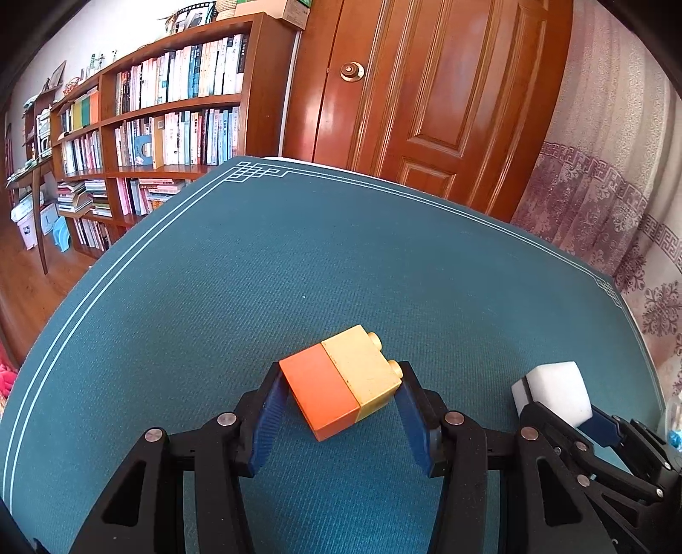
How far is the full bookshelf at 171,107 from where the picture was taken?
approx. 540 mm
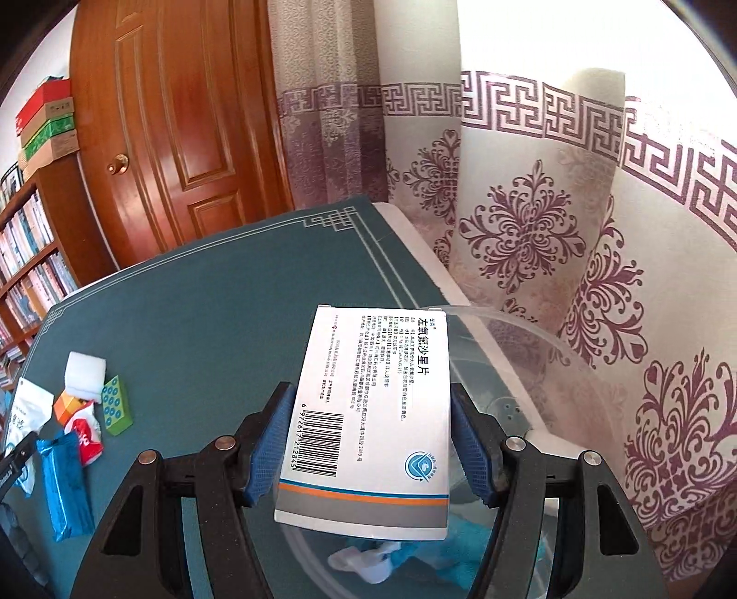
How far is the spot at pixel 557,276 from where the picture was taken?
approx. 252 mm
